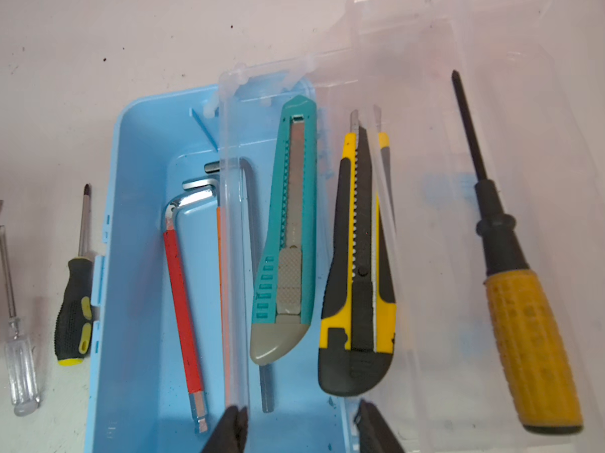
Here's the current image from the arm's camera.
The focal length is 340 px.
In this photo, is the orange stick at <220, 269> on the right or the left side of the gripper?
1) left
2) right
1)
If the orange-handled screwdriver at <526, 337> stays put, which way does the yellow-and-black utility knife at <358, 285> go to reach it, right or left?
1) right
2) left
1)
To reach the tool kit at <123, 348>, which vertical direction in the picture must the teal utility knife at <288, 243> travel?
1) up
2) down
2)
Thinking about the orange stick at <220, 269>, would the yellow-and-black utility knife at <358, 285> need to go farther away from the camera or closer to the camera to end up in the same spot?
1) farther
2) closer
1)
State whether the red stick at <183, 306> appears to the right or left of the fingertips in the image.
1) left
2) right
1)
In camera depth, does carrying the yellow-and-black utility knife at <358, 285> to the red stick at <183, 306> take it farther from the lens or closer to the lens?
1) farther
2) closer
1)
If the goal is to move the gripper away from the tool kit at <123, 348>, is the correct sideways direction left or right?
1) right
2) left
1)
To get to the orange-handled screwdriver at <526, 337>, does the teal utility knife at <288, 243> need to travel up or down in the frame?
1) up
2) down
2)
